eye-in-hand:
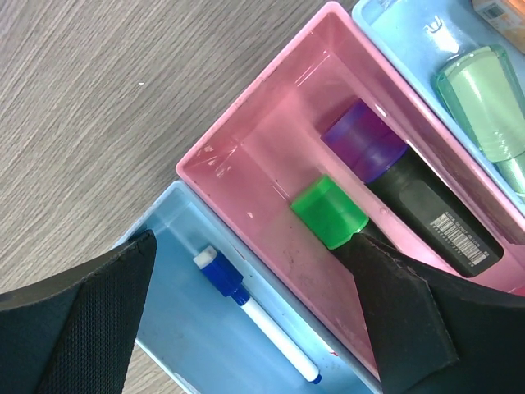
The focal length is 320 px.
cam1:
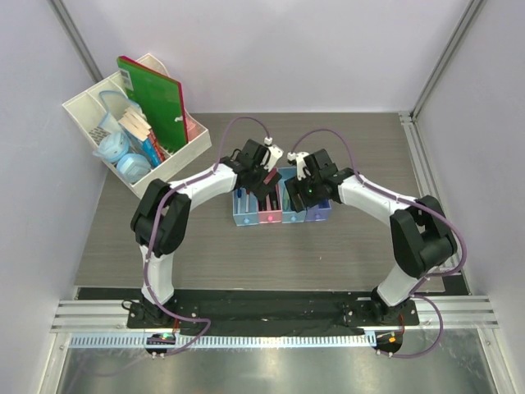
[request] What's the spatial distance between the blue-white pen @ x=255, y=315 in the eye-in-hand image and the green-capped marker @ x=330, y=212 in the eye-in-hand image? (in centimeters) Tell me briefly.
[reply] They're about 8.6 cm apart.
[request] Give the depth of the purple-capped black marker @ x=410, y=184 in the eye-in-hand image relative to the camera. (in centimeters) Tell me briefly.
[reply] Approximately 15.3 cm.
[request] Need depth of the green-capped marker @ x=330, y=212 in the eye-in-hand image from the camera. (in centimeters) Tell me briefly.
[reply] The depth is 16.6 cm.
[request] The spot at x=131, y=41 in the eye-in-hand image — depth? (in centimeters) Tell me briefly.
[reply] The spot at x=131, y=41 in the eye-in-hand image sits about 17.7 cm away.
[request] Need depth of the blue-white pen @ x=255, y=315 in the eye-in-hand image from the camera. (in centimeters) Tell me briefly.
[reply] 20.3 cm from the camera.
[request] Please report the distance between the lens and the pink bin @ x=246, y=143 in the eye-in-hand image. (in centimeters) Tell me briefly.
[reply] 17.8 cm, roughly.
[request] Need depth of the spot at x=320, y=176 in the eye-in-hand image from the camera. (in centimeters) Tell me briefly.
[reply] It's 17.5 cm away.
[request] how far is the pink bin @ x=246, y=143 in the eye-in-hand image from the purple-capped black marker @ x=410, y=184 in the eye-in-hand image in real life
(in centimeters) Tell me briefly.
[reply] It comes to 8.7 cm.
